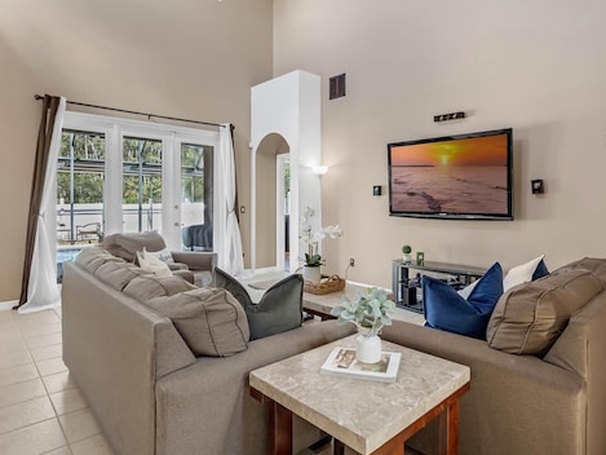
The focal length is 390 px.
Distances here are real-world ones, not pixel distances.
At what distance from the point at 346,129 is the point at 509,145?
100 inches

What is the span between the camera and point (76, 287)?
272cm

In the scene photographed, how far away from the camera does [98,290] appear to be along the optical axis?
2.29m

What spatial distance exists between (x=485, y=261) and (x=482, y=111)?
1705 mm

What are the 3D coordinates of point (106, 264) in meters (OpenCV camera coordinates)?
(-1.20, 0.22, 2.57)

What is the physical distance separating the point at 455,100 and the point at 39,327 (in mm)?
5150

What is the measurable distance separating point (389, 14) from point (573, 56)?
253cm

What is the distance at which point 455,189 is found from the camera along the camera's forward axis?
14.4 ft

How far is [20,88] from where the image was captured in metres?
5.04

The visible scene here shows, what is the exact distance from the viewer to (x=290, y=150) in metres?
6.55

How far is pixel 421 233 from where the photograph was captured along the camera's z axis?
491 cm

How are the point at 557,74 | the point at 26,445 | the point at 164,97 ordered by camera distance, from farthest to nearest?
the point at 164,97 → the point at 557,74 → the point at 26,445

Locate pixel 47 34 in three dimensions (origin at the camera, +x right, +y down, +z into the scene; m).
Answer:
(-3.16, -2.42, 5.17)

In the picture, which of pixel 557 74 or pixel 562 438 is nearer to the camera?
pixel 562 438

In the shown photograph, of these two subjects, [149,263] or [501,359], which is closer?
[501,359]

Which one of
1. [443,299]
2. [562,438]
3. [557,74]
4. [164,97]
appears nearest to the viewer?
[562,438]

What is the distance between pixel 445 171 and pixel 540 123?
3.63 feet

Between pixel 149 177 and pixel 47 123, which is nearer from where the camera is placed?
pixel 47 123

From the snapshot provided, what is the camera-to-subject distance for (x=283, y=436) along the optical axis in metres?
1.64

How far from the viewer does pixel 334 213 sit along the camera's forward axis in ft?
20.0

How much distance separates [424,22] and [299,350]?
457 cm

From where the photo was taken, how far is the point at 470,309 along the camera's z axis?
1.86 metres

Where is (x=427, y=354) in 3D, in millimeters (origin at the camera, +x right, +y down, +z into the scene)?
(557, 564, 1719)
